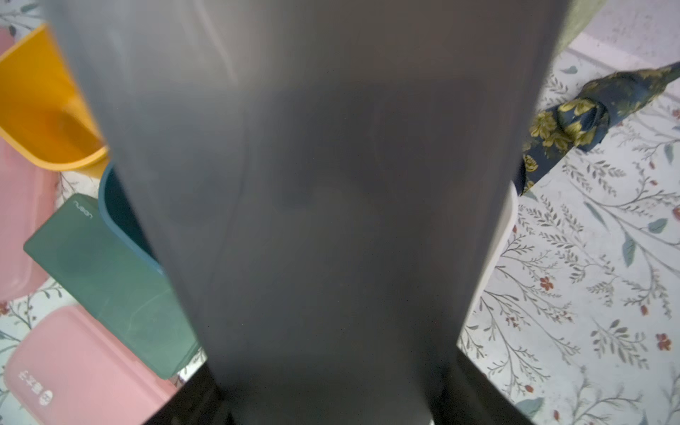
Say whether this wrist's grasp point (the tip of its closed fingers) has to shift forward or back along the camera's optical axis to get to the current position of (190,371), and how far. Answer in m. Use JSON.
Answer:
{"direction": "forward", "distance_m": 0.137}

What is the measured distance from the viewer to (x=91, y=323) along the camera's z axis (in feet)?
0.738

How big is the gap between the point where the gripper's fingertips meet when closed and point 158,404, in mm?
233

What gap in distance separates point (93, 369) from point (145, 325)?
6.0 centimetres

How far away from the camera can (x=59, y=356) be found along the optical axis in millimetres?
216

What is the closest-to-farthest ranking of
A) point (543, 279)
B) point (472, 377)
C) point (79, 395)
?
point (472, 377), point (79, 395), point (543, 279)

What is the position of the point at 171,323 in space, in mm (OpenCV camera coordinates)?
(-154, 100, 220)

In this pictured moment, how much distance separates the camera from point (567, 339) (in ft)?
0.827

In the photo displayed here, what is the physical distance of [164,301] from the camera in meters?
0.224

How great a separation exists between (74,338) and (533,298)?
1.523 ft

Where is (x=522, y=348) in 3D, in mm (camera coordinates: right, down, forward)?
(194, 137, 248)

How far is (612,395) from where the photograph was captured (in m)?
0.240

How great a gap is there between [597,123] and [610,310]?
0.665ft

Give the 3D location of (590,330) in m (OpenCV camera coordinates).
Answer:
(0.274, 0.123, 0.255)

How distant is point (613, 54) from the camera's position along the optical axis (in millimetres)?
365

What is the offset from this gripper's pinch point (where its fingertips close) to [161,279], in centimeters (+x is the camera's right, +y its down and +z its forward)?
(-17.0, 1.3, 13.5)

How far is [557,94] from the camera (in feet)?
1.094

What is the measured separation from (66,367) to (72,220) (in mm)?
128

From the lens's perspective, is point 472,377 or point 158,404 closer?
point 472,377

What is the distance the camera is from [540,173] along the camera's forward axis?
293 mm

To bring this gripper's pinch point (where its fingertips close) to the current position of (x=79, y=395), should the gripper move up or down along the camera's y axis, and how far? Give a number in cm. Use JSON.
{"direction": "down", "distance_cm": 10.6}

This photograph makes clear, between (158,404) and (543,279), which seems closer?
(158,404)

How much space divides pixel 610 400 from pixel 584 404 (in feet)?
0.090

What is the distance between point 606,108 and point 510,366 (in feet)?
0.980

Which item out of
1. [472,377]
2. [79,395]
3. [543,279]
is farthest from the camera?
[543,279]

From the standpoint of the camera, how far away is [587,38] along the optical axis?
0.369m
